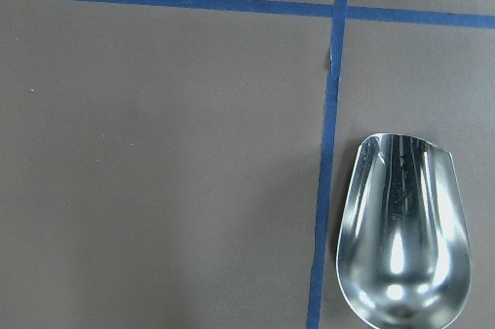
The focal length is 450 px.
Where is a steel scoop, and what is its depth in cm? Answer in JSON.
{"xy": [403, 248], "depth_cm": 34.3}
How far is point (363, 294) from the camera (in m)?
0.345
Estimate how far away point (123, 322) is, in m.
0.368
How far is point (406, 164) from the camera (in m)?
0.348
